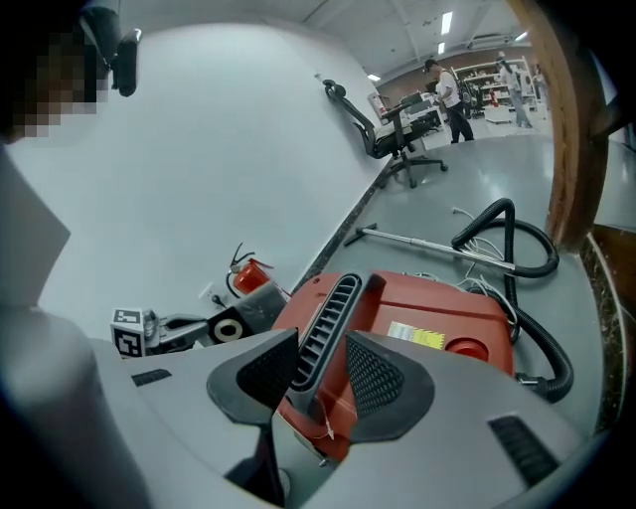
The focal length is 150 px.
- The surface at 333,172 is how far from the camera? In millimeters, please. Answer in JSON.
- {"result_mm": 1025}
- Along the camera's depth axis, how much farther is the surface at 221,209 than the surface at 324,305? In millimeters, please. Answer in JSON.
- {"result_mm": 454}
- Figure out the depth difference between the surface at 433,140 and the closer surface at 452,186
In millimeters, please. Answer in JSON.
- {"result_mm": 885}
